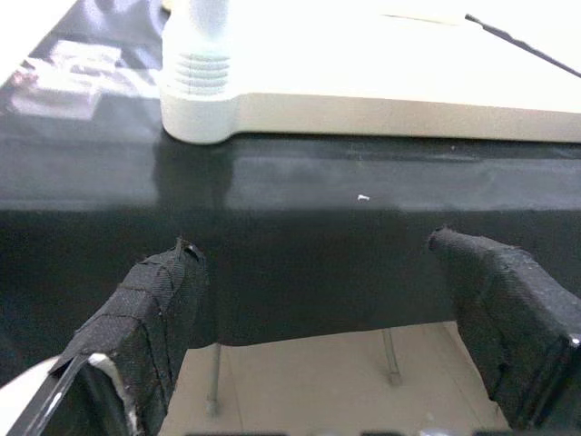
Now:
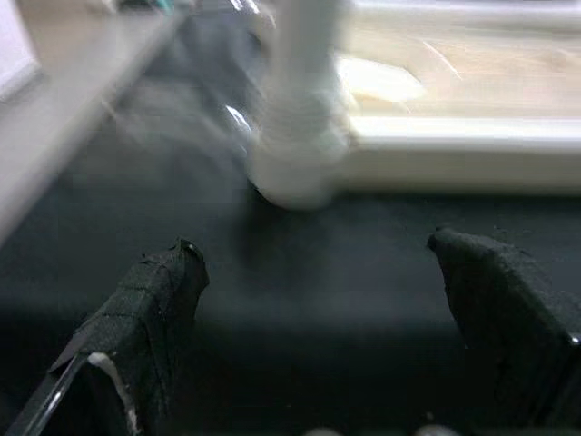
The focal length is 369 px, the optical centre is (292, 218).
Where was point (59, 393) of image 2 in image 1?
on the gripper
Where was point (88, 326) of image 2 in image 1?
on the gripper
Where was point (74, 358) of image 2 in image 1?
on the gripper
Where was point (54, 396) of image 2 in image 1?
on the gripper
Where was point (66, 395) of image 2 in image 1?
on the gripper
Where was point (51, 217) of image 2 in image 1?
out of view
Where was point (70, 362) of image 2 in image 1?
on the gripper
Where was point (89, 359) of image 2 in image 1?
on the gripper
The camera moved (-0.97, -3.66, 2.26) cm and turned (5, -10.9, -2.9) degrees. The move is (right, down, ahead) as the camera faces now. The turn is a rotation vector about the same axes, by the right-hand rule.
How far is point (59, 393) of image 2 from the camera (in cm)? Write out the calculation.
In image 1: it moves with the camera, so can't triangulate
Depth ≈ 5.4 cm
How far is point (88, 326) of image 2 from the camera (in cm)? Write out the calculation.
In image 1: it moves with the camera, so can't triangulate
Depth ≈ 6.5 cm
